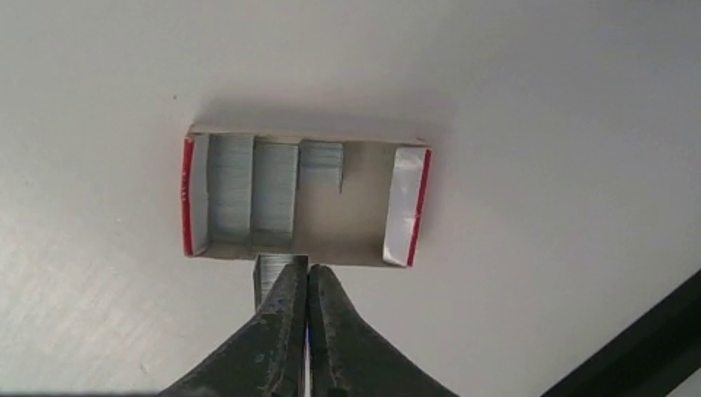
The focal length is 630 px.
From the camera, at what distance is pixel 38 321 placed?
0.194 meters

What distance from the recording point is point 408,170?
182 mm

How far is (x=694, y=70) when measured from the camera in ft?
0.607

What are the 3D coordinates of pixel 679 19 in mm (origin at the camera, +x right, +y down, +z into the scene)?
(91, -50, 179)

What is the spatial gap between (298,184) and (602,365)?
121 millimetres

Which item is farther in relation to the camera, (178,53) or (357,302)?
(357,302)

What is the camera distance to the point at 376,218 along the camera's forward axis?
0.188 metres

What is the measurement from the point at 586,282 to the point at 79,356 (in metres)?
0.167

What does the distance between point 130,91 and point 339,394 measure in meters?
0.126

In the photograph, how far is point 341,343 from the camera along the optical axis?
94 mm

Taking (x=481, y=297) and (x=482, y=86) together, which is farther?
(x=481, y=297)

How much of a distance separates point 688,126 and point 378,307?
10.8 cm

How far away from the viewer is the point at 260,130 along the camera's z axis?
6.97 inches

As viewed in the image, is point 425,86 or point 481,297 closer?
point 425,86

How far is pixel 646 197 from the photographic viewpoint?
7.80 inches

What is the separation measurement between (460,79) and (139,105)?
9.1 cm

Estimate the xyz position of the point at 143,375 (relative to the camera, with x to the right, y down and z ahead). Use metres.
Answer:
(-0.069, 0.059, 0.205)

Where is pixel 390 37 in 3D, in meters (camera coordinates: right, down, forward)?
(0.011, -0.044, 0.173)

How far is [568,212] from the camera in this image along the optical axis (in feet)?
0.647

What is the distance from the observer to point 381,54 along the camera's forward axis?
0.175m

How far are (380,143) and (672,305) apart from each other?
112mm
